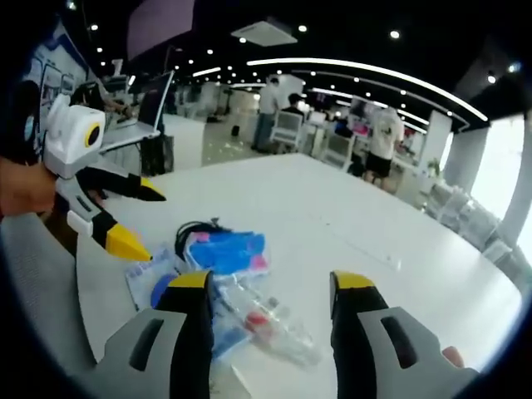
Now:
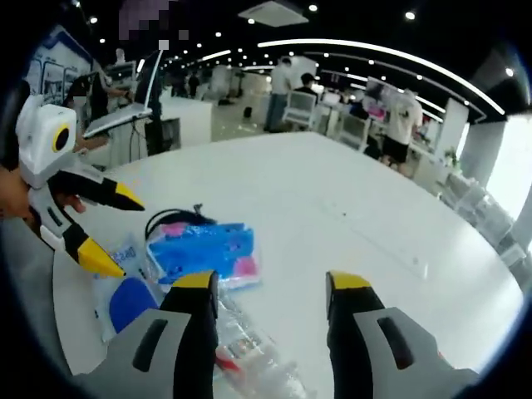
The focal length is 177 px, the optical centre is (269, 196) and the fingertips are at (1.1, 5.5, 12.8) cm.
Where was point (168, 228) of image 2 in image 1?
[197, 235]
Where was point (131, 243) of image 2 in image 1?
[166, 247]
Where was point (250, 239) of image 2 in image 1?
[262, 242]
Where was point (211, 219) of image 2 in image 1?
[228, 228]
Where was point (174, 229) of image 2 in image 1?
[202, 236]
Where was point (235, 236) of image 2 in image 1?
[251, 239]
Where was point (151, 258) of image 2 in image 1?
[189, 256]
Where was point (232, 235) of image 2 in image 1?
[248, 239]
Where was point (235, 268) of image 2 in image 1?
[252, 262]
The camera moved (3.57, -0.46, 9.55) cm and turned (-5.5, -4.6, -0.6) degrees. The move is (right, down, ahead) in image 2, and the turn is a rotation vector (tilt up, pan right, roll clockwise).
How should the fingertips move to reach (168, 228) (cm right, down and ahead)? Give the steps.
Same point in image 1: (197, 235)
Lens distortion: too large to triangulate
Depth ~ 21.9 cm
Right of the camera ~ -14.4 cm
Down from the camera ~ 4.5 cm
Offset = (right, down, depth) - fingertips = (-14.4, 4.5, 21.9) - (1.1, 5.5, 12.8) = (-15.5, -1.0, 9.1) cm
Between the fingers? no
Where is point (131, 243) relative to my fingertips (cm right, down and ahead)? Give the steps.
Same point in image 1: (166, 247)
Lens distortion: too large to triangulate
Depth ~ 19.1 cm
Right of the camera ~ -19.9 cm
Down from the camera ~ 6.9 cm
Offset = (right, down, depth) - fingertips = (-19.9, 6.9, 19.1) - (1.1, 5.5, 12.8) = (-21.0, 1.4, 6.3) cm
Between the fingers? no
